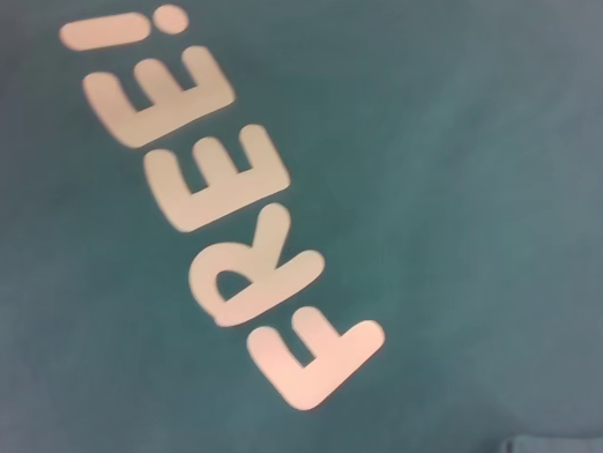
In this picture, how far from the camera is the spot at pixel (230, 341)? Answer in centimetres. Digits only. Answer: 25.2
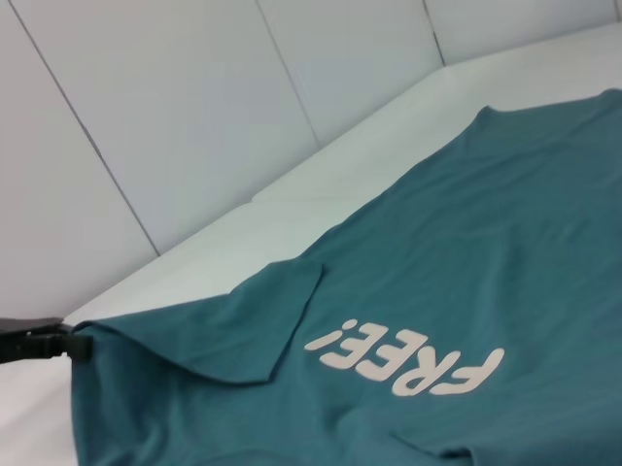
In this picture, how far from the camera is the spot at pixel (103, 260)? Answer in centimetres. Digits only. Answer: 93.2
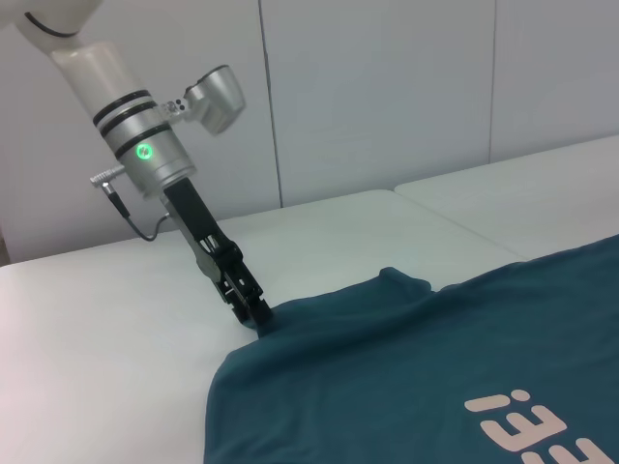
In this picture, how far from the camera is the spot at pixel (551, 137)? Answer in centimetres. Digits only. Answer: 106.9
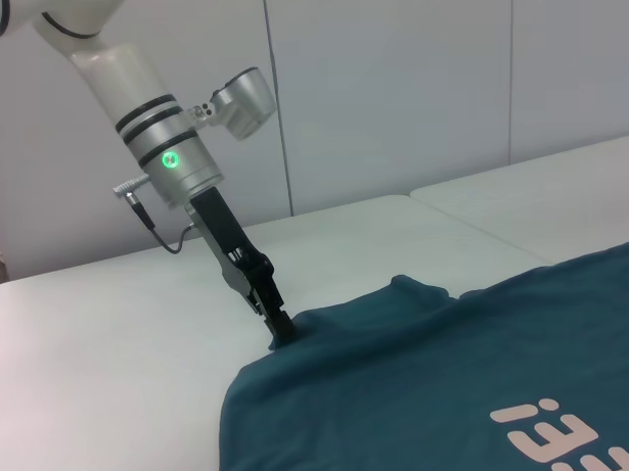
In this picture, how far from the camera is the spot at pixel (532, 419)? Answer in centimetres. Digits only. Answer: 44.3
